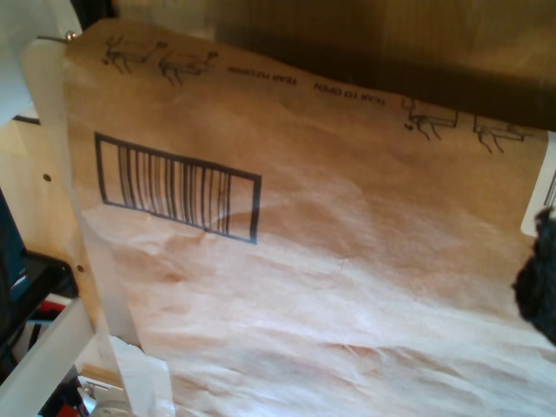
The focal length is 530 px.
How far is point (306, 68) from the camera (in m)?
0.283
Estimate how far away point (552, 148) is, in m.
0.176
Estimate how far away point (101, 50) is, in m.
0.207
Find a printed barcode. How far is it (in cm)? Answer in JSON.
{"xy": [177, 186], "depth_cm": 21.8}
